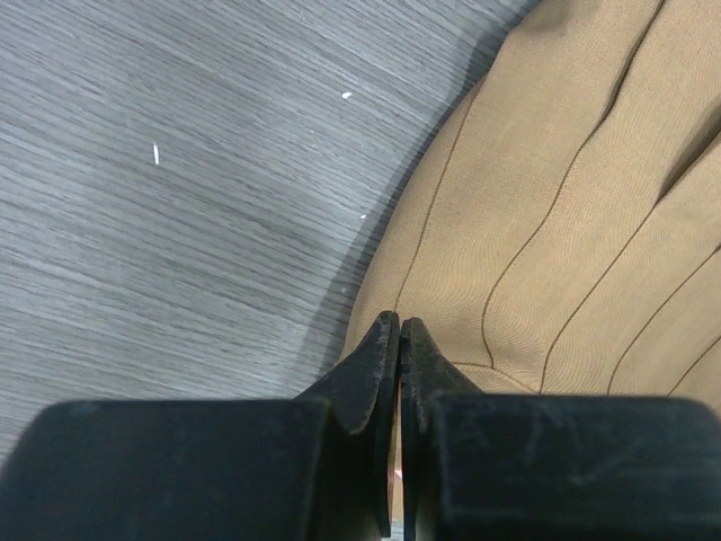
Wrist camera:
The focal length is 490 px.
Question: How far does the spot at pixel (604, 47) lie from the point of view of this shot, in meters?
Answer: 0.18

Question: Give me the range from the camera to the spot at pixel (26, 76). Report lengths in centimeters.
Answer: 16

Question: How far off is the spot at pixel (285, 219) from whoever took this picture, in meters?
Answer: 0.19

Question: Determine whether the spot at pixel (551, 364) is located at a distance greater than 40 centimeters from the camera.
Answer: Nope.

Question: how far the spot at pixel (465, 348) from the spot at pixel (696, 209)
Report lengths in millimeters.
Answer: 120

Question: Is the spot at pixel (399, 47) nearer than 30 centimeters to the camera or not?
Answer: Yep.

